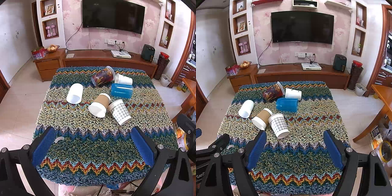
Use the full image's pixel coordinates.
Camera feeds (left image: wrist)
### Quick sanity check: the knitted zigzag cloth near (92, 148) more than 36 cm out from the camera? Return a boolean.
false

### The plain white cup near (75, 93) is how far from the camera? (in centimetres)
37.9

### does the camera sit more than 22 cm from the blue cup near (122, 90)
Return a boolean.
true

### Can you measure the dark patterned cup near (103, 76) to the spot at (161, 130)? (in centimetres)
39.1

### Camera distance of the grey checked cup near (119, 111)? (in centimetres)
33.0

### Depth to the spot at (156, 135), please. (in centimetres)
32.3

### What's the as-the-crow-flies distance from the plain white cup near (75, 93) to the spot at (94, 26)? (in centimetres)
144.6

